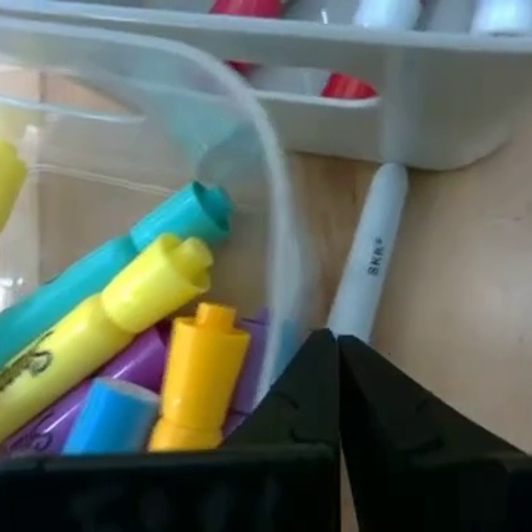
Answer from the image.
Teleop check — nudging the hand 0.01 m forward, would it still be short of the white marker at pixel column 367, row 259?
yes
